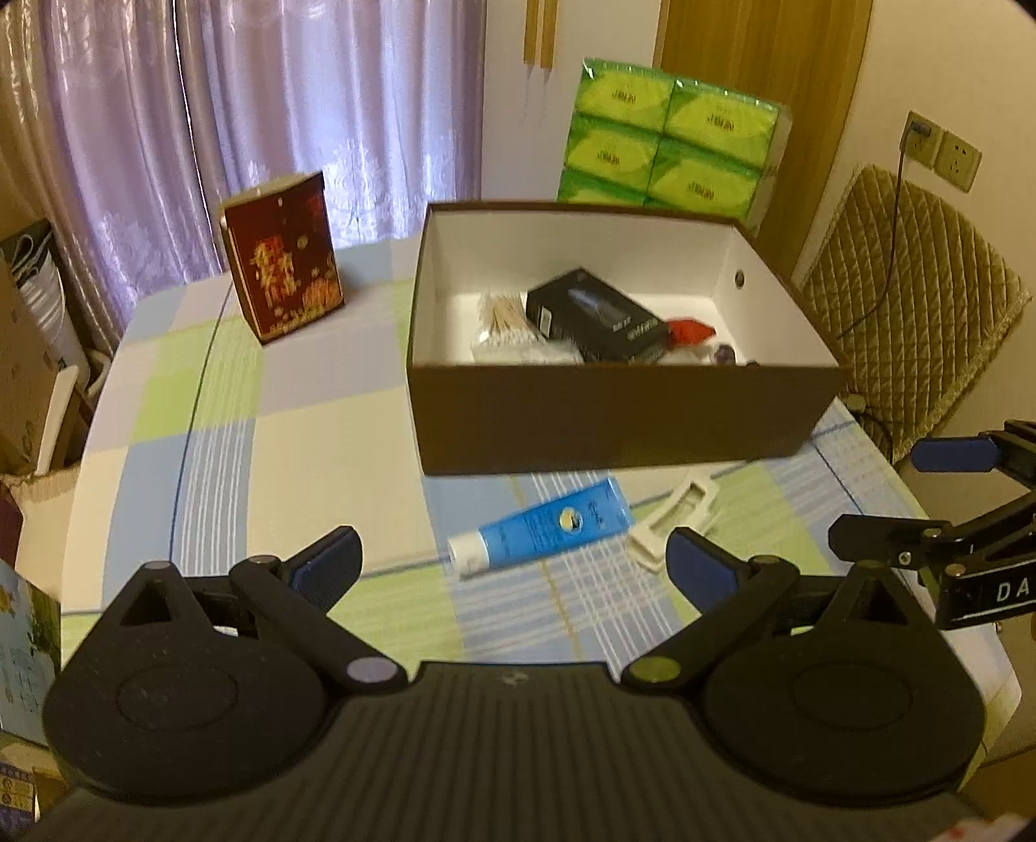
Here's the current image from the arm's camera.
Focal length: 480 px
Query: Would the blue tube @ (541,528) go between two walls 8 centimetres apart?
Result: Yes
Query: Which one is closer up, the brown box @ (609,415) or the checked tablecloth @ (195,402)?
Result: The brown box
Query: Who's farther from the camera here, the black carton @ (593,315) or the blue tube @ (541,528)?
Result: The black carton
Query: How much is the distance from the black carton @ (593,315) to the brown box @ (609,415)?
Result: About 15.0 centimetres
Query: What's the distance from my viewpoint to the dark red carton @ (282,256)?
Result: About 40.2 centimetres
